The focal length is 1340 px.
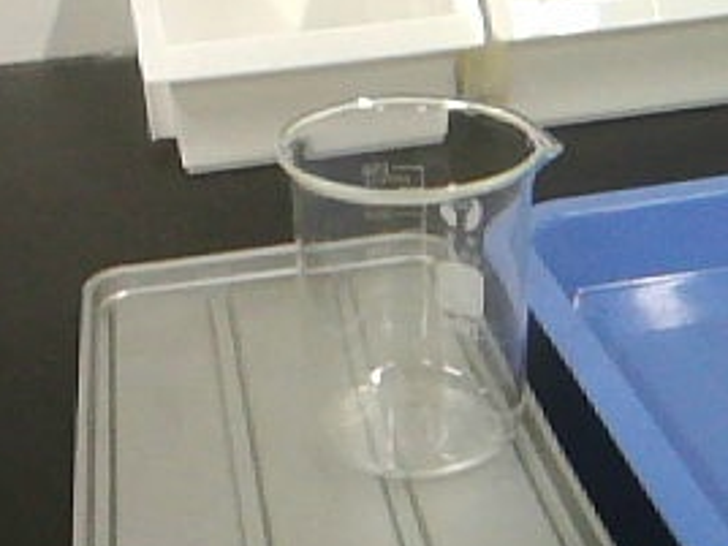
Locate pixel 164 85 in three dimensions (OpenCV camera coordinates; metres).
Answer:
(-0.087, -0.082, 0.590)

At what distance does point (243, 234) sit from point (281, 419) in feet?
0.507

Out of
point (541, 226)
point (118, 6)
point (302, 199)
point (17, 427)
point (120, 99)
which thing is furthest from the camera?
point (118, 6)

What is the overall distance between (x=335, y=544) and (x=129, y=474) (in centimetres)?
7.6

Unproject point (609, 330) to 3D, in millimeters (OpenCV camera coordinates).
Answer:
(88, 20, 473)

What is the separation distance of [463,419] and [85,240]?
0.241m

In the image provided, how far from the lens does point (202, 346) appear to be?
47.8 cm

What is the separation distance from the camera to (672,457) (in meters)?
0.353

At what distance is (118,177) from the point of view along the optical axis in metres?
0.634

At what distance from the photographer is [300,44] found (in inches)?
23.45

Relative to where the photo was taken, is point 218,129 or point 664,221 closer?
point 664,221

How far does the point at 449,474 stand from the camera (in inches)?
15.62

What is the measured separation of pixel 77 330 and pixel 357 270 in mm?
175

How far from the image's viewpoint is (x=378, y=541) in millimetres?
372

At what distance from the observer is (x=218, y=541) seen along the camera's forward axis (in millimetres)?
378

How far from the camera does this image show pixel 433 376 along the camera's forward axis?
1.263ft

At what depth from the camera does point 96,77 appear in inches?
30.05

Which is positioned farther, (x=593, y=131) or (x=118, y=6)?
(x=118, y=6)

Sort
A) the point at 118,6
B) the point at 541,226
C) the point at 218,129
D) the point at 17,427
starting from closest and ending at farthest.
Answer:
the point at 17,427, the point at 541,226, the point at 218,129, the point at 118,6

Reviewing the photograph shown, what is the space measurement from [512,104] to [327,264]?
296mm

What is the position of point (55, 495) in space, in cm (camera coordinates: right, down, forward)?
(-9.5, 6.9, 40.9)

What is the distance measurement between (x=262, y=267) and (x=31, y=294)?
0.092 meters

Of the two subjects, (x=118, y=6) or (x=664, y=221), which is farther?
(x=118, y=6)
